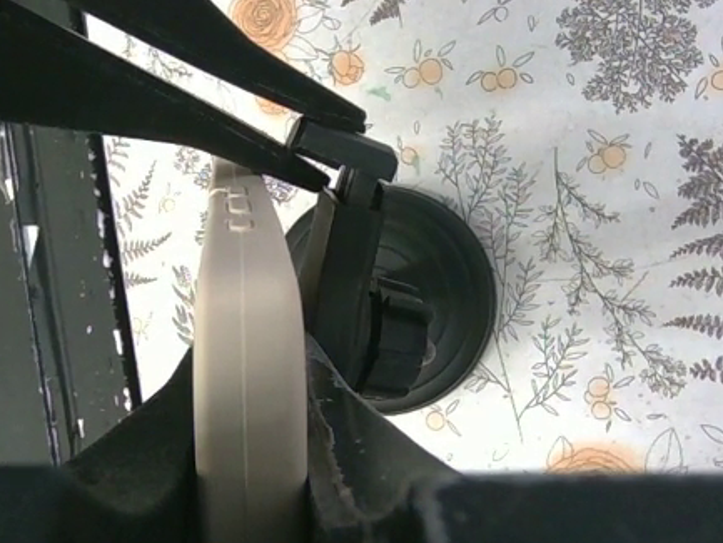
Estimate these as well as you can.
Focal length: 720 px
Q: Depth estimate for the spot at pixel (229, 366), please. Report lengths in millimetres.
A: around 77 millimetres
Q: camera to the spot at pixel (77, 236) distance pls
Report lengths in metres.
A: around 0.420 metres
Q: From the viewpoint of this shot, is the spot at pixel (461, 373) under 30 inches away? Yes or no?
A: yes
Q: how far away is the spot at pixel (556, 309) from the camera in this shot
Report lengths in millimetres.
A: around 349 millimetres
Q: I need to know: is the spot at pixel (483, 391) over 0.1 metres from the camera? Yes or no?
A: yes
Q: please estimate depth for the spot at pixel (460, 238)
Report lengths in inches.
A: around 13.6 inches
